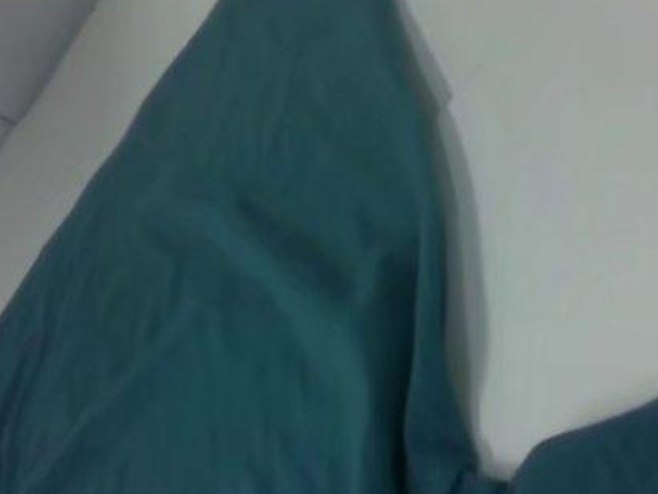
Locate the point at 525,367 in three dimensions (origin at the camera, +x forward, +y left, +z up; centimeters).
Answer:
(28.0, -5.6, -3.5)

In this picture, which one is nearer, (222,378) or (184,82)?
(222,378)

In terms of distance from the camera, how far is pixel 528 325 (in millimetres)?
287

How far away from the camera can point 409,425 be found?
0.981 ft

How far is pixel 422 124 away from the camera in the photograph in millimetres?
378

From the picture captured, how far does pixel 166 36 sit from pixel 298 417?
0.417m

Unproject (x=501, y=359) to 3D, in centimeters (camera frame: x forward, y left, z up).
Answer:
(29.0, -5.1, -3.4)

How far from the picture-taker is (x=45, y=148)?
871mm

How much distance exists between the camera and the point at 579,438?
249mm

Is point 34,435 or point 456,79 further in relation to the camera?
point 34,435

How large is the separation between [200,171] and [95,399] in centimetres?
14.0

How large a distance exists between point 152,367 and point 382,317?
19.2 centimetres

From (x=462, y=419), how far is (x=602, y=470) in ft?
0.191

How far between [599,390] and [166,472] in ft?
0.778

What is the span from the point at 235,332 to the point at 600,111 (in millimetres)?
198

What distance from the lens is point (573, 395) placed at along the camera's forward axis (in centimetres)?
26.2

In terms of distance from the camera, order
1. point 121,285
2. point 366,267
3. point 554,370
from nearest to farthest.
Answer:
point 554,370
point 366,267
point 121,285

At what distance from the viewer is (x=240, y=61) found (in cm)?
55.0

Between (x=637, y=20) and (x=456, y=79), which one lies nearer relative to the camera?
(x=637, y=20)

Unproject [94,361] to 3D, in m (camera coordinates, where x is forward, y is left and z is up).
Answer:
(0.564, 0.137, -0.067)

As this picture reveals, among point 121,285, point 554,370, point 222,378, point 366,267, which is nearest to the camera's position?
point 554,370

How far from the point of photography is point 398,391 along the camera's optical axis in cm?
31.4

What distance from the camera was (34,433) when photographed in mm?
598
